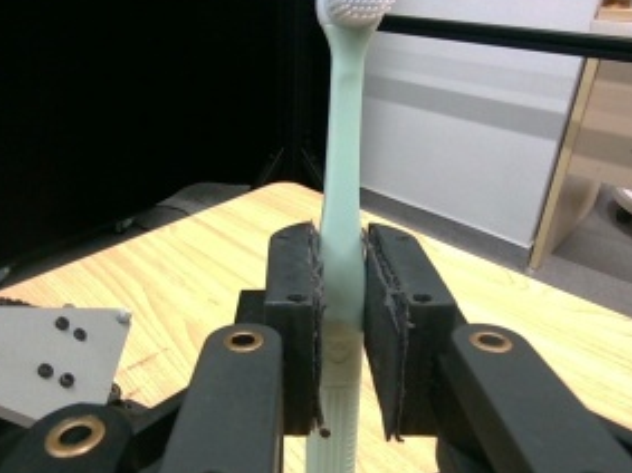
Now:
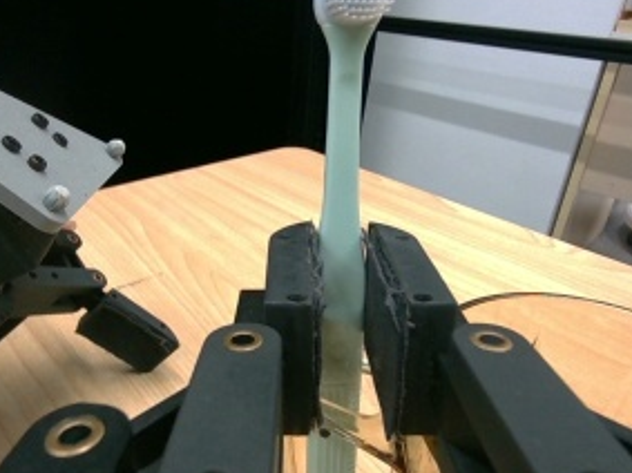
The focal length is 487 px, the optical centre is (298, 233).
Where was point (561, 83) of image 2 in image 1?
[544, 71]
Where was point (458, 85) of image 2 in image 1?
[444, 76]
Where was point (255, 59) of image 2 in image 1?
[241, 59]
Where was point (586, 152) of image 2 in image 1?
[571, 139]
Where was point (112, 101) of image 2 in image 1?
[101, 113]
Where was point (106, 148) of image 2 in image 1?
[115, 317]
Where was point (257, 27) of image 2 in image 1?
[241, 27]
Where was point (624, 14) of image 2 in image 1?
[604, 1]
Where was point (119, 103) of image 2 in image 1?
[108, 114]
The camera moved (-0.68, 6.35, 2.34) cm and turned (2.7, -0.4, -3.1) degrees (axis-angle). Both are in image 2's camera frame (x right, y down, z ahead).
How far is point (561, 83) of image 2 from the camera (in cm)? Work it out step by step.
Match in image 1: (544, 71)
Lens distortion: small
Corrected for the turn = (544, 71) rotated by (-2.7, 0.4, 3.1) degrees = (553, 109)
Shift in y = 109 - 83 = 26 px
Pixels from centre = 109 - 233 = -124 px
Depth = (focal length * move down - pixels from centre * move ahead) / shift = (487 * 6.35 - (-124) * 2.34) / 26 = (3092.45 - (-290.16)) / 26 = 3382.61 / 26 = 130.1 cm
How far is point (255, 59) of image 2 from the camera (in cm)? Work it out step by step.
Match in image 1: (241, 59)
Lens distortion: small
Corrected for the turn = (241, 59) rotated by (-2.7, 0.4, 3.1) degrees = (254, 82)
Shift in y = 82 - 59 = 23 px
Pixels from centre = 82 - 233 = -151 px
Depth = (focal length * move down - pixels from centre * move ahead) / shift = (487 * 6.35 - (-151) * 2.34) / 23 = (3092.45 - (-353.34)) / 23 = 3445.79 / 23 = 149.8 cm
